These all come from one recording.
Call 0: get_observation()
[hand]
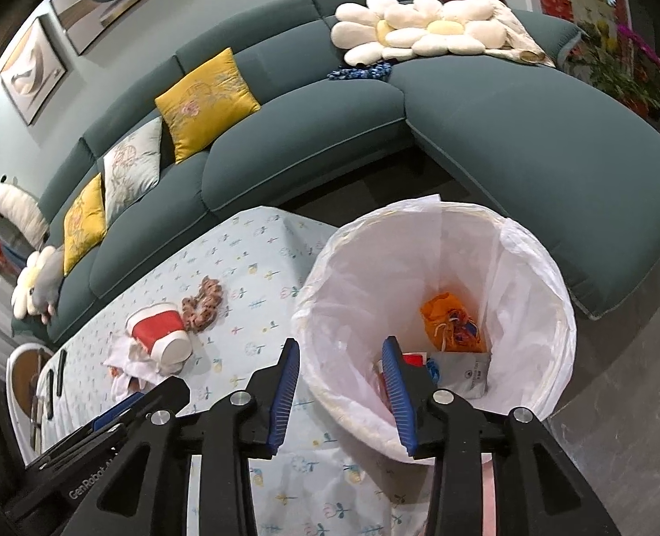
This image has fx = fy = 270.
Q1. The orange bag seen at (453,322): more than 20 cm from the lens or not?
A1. yes

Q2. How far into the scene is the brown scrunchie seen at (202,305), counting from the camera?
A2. The distance from the camera to the brown scrunchie seen at (202,305) is 33.3 cm.

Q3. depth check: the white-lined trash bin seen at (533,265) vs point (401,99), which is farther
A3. Comparing how far the white-lined trash bin seen at (533,265) and point (401,99) are from the camera, the farther is point (401,99).

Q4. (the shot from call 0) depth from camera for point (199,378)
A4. Along the camera's viewing axis, point (199,378) is 28.7 cm out.

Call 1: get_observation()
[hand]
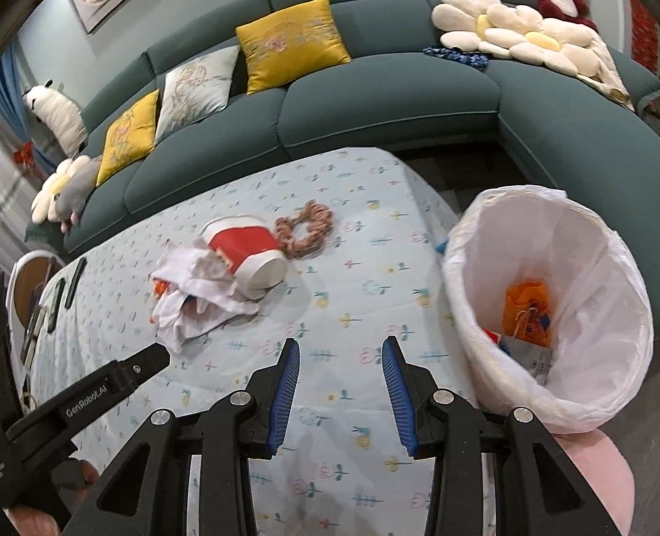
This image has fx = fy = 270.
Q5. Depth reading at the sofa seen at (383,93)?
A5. The estimated depth of the sofa seen at (383,93) from the camera is 65.9 cm.

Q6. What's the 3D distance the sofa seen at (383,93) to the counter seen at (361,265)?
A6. The direct distance between the sofa seen at (383,93) and the counter seen at (361,265) works out to 63.6 cm.

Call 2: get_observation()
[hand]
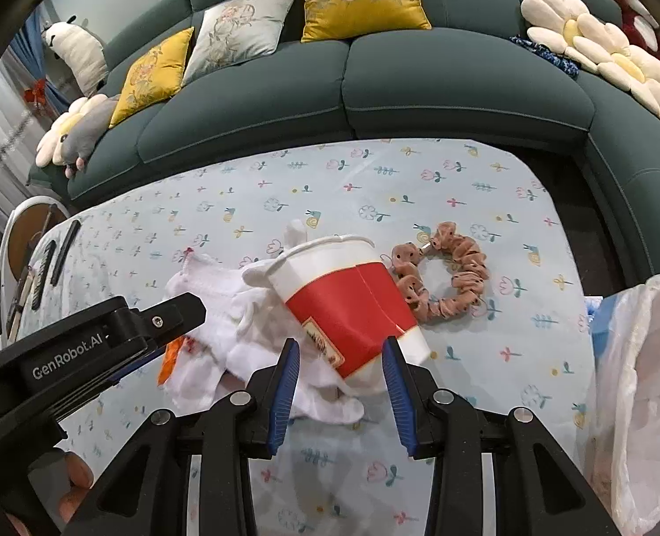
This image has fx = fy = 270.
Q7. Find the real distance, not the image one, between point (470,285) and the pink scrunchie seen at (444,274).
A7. The vector from point (470,285) to the pink scrunchie seen at (444,274) has a length of 2.7 cm.

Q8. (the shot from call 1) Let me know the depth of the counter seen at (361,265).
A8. The camera sees the counter seen at (361,265) at a depth of 28.3 cm.

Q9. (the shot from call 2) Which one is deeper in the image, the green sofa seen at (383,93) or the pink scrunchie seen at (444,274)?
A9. Of the pink scrunchie seen at (444,274) and the green sofa seen at (383,93), the more remote from the camera is the green sofa.

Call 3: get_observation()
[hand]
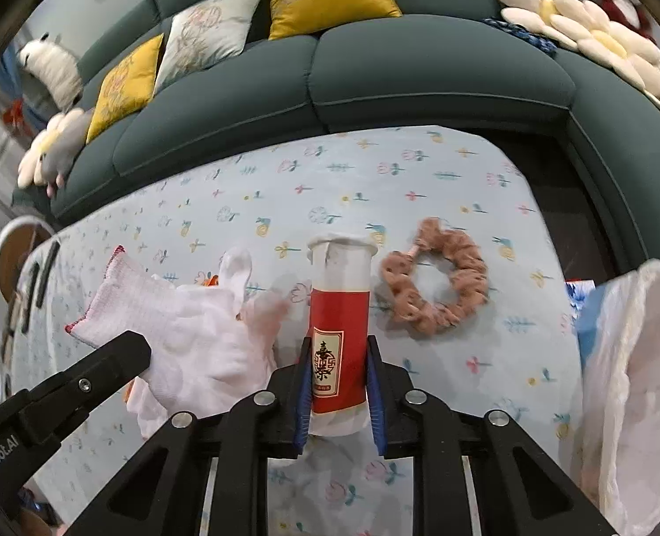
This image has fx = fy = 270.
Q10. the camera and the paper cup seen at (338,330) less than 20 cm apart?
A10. yes

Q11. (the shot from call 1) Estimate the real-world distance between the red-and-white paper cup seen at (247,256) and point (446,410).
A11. Measured in 3D, the distance from the red-and-white paper cup seen at (247,256) to point (446,410) is 22.8 cm.

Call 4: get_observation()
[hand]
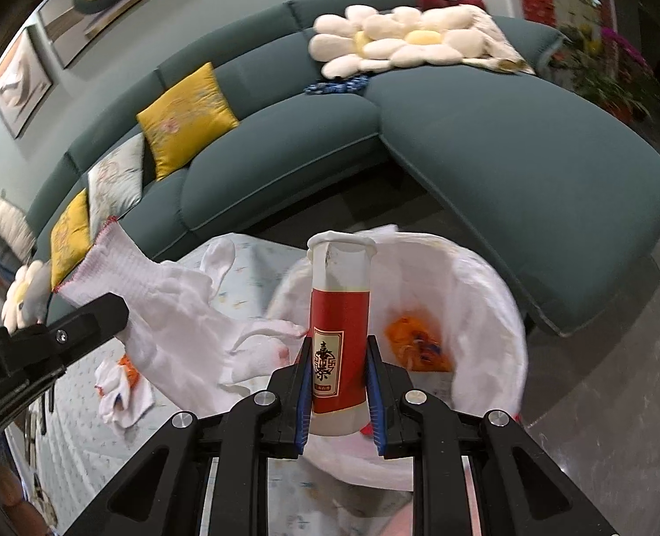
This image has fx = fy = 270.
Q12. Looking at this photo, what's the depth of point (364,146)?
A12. Measured from the camera, point (364,146) is 78.1 cm away.

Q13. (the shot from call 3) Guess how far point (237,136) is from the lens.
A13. The distance from the camera to point (237,136) is 61.4 cm.

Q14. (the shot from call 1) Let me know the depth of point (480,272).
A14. From where the picture was taken, point (480,272) is about 32.7 cm away.

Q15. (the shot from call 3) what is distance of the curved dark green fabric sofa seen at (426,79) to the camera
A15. The depth of the curved dark green fabric sofa seen at (426,79) is 46.7 cm.

